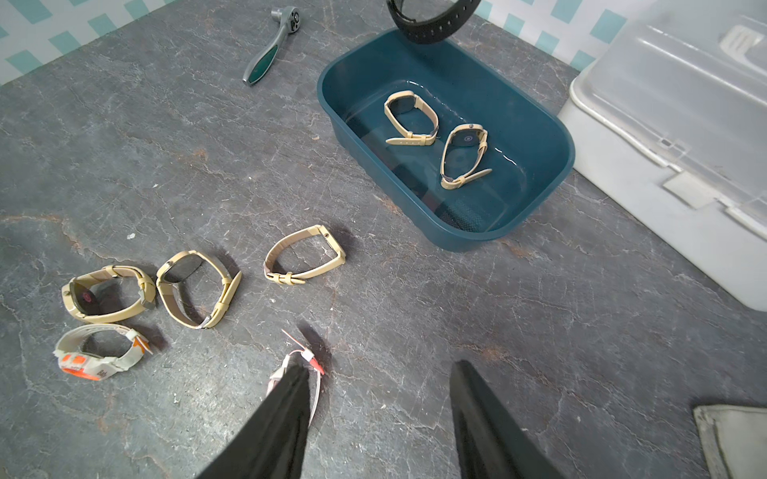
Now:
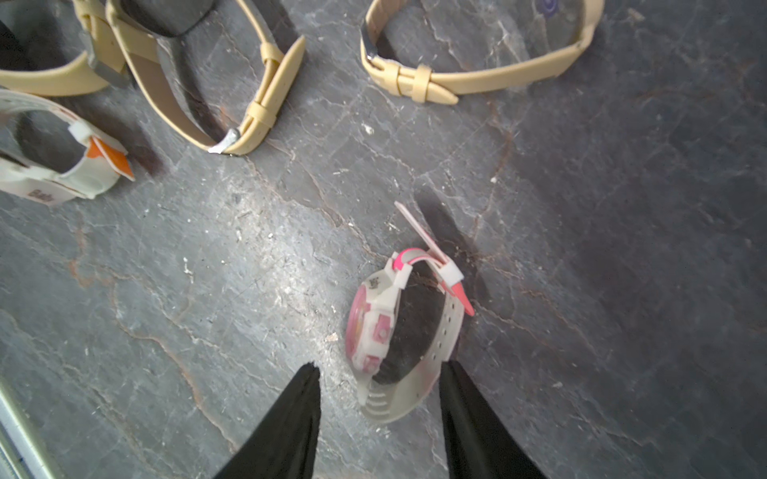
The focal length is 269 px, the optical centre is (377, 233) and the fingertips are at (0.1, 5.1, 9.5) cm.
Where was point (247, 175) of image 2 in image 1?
[213, 337]
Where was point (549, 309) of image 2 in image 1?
[369, 365]
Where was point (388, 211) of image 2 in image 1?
[285, 336]
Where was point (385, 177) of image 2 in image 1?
[282, 320]
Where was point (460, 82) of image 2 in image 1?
[304, 275]
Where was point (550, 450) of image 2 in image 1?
[390, 450]
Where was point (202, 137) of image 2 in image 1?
[191, 323]
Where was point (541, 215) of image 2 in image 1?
[355, 319]
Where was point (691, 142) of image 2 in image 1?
[405, 274]
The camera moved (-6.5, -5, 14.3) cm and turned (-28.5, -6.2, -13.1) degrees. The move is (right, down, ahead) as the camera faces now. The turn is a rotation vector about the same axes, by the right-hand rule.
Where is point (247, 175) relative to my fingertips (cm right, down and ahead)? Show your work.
Same point in image 1: (213, 337)
Lens distortion: small, but non-square pixels can throw off triangulation
Estimated depth ≈ 12.2 cm
Right of the camera ≈ -5.9 cm
Down from the camera ≈ -2.4 cm
Offset = (right, down, depth) - fingertips = (-5.9, -2.4, 12.2) - (0.1, 5.1, 9.5) = (-6.0, -7.5, 2.7) cm
Would the fingertips close on that exact spot? no
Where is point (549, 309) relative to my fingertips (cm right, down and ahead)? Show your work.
Same point in image 1: (369, 365)
Lens distortion: small
Corrected for the turn = (369, 365) rotated by (28.5, 6.2, 13.1) degrees = (386, 221)
Parallax in x = 386 - 549 = -163 px
Pixels from centre = 386 - 377 = 9 px
Depth = (focal length × move right - pixels from centre × move ahead) / parallax = (269 × (-6.5) - 9 × 14.3) / (-163) = (-1748.5 - 128.7) / (-163) = -1877.2 / (-163) = 11.5 cm
Right of the camera ≈ 7.3 cm
Down from the camera ≈ 3.0 cm
Offset = (right, down, depth) - fingertips = (7.3, 3.0, 11.5) - (0.1, 5.1, 9.5) = (7.2, -2.1, 2.0) cm
Would the fingertips close on that exact spot? no
